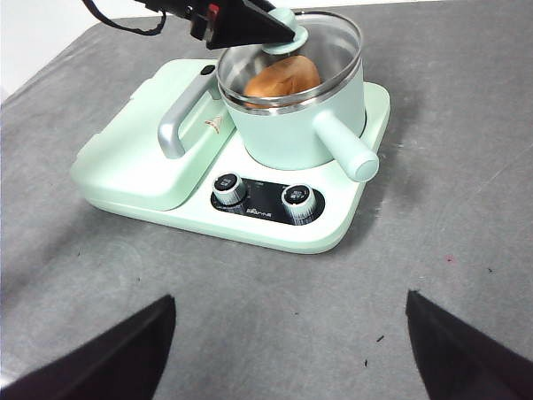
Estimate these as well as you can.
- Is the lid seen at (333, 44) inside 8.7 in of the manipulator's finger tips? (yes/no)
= no
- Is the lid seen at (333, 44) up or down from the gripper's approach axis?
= up
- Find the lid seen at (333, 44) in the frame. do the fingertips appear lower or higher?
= lower
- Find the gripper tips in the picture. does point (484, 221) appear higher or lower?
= higher
